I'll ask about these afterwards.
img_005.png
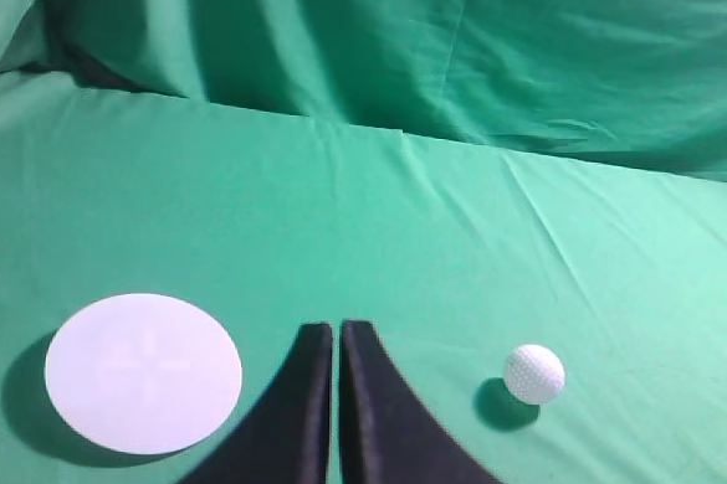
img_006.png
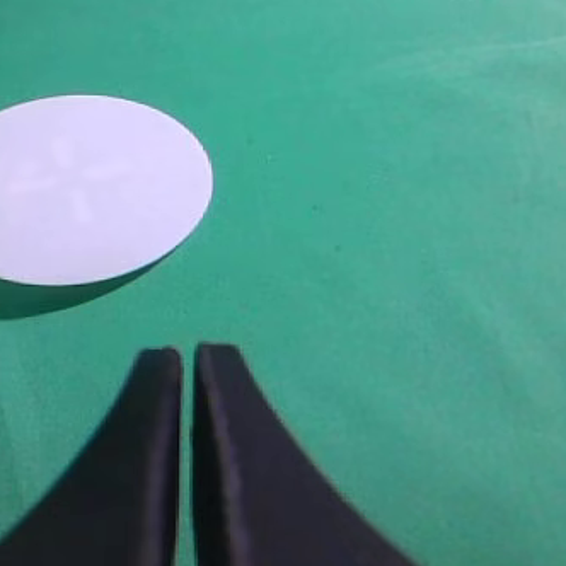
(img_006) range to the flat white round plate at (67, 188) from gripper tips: 23.2 cm
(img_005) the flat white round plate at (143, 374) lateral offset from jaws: 11.7 cm to the left
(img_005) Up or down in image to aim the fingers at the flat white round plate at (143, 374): Down
